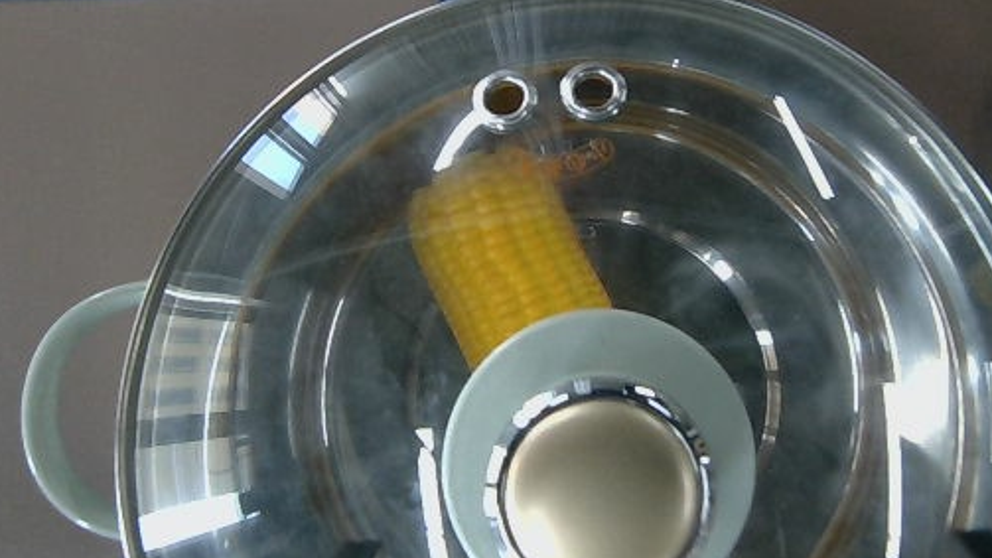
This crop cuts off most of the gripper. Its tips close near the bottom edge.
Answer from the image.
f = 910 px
1. How far ahead of the fingertips, along the gripper's axis, is the beige-topped knob? Reply in plain English.
Still 7 millimetres.
2. wrist camera vertical offset from the gripper's centerline to the beige-topped knob
Reply in plain English.
8 millimetres up in the tool frame.
3. How far left or right should I steer the arm to line up with the beige-topped knob? Reply in plain English.
It's 9 millimetres left.
